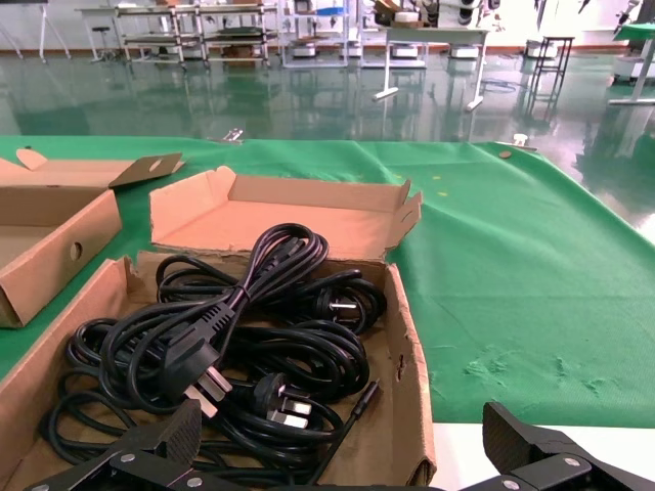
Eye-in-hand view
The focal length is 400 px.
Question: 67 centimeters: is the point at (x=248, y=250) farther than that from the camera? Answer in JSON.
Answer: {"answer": false}

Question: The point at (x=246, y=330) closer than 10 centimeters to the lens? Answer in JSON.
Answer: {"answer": false}

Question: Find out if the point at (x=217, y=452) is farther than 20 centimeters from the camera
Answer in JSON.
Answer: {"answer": true}

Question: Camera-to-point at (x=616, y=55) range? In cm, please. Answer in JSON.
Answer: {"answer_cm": 463.1}

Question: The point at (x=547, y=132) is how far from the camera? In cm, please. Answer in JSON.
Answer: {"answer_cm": 277.7}

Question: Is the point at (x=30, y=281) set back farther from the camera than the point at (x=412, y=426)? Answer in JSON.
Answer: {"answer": true}

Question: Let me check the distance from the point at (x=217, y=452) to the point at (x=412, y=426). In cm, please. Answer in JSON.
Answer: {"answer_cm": 12.2}

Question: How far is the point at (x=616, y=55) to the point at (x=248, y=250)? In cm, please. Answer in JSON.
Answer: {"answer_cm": 591.0}

